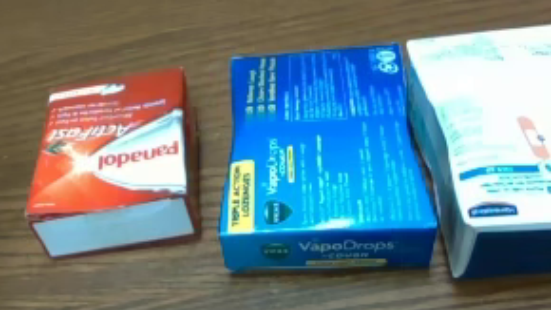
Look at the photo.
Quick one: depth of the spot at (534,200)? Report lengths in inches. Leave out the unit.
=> 9
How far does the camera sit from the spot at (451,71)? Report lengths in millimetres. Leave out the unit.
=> 273
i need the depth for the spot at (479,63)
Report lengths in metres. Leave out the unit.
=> 0.28
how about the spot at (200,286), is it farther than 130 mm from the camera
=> yes
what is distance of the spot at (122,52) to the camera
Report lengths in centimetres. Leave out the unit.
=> 38
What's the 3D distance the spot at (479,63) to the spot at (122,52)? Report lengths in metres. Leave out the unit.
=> 0.21
